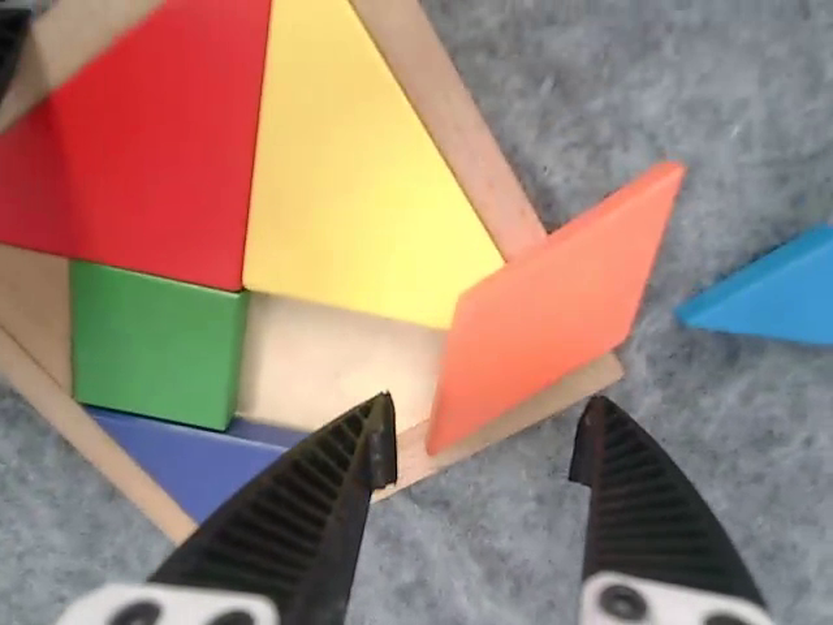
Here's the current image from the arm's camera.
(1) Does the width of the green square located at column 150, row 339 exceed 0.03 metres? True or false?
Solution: true
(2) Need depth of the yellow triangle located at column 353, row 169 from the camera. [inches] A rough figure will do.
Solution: 5 inches
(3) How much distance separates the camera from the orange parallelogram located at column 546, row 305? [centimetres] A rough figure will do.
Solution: 14 centimetres
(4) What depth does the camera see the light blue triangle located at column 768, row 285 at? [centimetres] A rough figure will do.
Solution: 14 centimetres
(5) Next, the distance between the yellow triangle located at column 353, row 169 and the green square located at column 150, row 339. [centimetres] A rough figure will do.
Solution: 7 centimetres
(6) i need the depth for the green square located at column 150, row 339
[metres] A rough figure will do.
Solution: 0.15 metres
